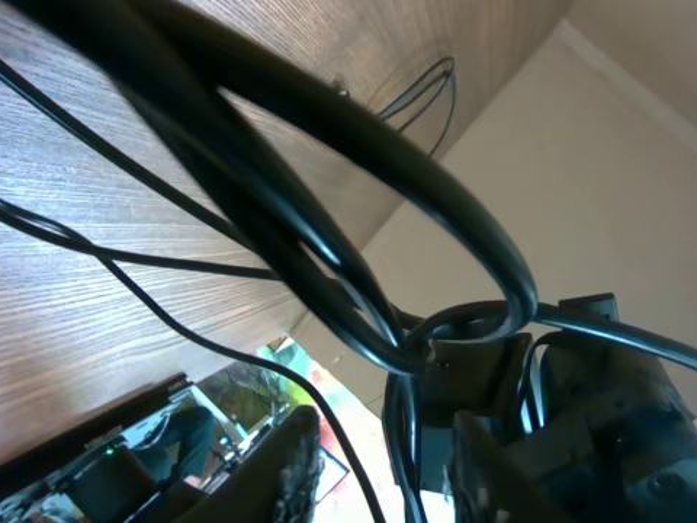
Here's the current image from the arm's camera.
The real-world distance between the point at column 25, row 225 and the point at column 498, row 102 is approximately seventy-seven centimetres.
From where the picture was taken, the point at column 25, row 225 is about twenty-three centimetres away.
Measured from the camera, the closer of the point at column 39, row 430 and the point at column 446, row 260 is the point at column 39, row 430.
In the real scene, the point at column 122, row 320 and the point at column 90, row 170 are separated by seventeen centimetres, point to point.
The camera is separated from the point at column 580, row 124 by seventy-eight centimetres.
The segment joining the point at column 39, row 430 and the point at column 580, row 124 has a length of eighty-four centimetres.
